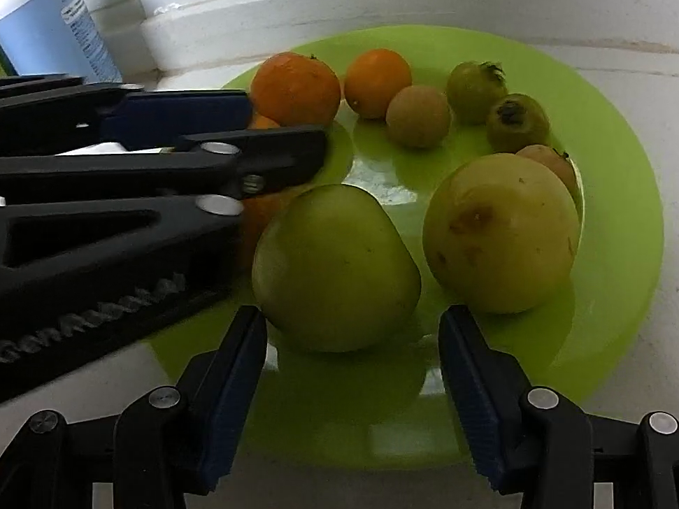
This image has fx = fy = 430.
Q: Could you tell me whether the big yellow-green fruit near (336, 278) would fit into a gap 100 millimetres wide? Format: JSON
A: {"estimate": true}
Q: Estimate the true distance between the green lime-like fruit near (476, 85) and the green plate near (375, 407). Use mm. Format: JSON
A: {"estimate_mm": 133}
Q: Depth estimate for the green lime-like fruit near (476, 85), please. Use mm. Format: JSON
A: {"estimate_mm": 175}
